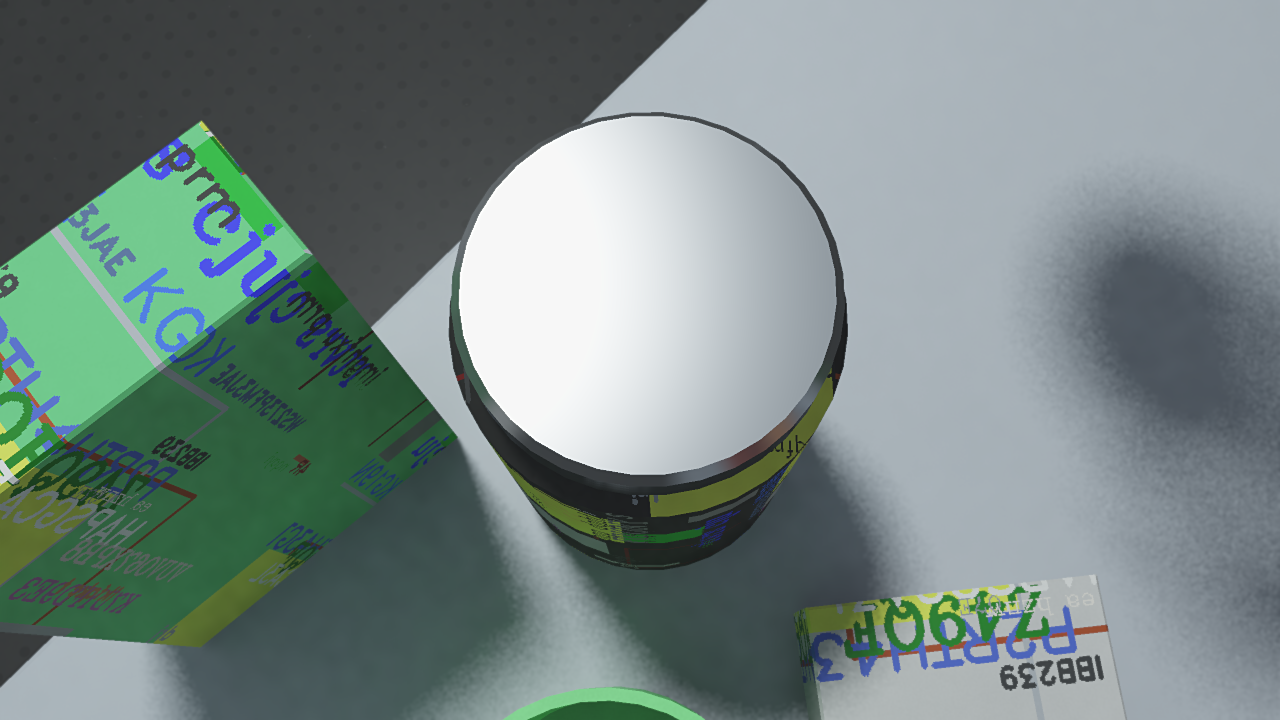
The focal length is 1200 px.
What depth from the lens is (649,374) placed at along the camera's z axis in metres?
0.234

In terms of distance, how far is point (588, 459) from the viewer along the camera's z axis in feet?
0.753

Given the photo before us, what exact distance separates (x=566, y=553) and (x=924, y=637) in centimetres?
11.0

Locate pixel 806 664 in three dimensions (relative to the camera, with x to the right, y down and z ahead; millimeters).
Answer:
(48, 89, 348)

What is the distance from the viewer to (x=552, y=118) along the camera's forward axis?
1205 millimetres

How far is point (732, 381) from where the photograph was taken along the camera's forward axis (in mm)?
233

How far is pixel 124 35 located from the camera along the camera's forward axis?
1.234 metres

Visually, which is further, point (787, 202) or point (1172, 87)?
point (1172, 87)

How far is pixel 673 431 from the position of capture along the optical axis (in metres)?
0.231

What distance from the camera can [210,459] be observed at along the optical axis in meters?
0.259

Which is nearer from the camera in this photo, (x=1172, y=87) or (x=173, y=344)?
(x=173, y=344)

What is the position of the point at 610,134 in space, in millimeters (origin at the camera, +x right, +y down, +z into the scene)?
(-6, -47, 247)

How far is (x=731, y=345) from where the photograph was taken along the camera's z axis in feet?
0.772

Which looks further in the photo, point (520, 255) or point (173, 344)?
point (520, 255)

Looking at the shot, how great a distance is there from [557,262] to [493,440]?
40mm

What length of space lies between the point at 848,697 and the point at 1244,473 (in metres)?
0.151

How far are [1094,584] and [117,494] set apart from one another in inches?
10.04
